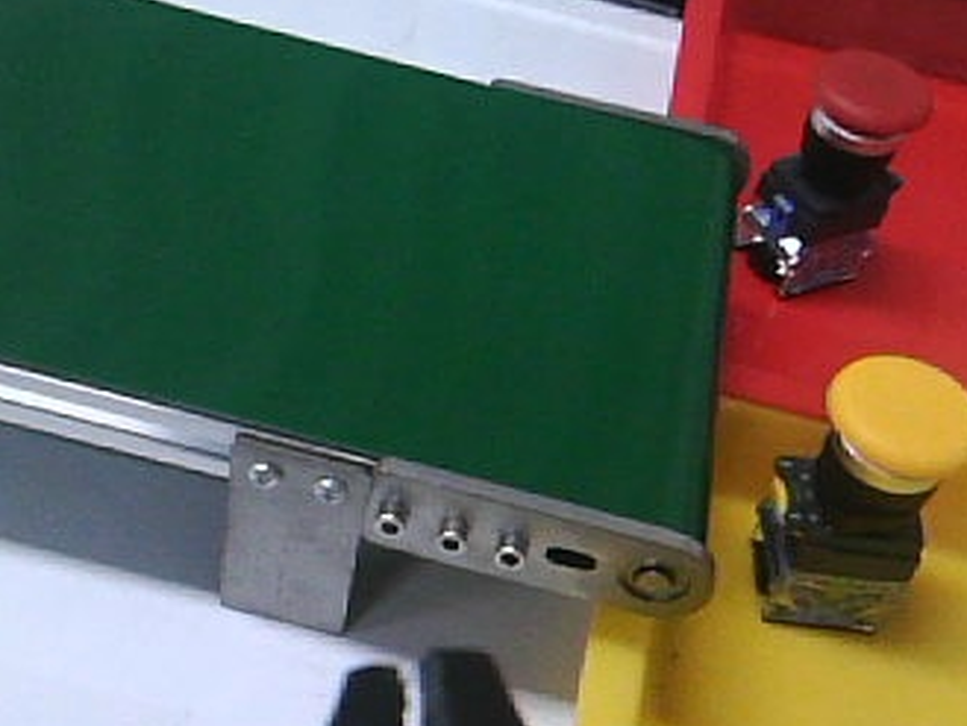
Q: If the round cap at x=906, y=418 were picked up and set down at the metal bracket at x=298, y=498, which way would it have moved across the image: left or right?
A: Left.
Q: Is the round cap at x=906, y=418 too wide for a parallel gripper with a 8 centimetres stroke?
A: No.
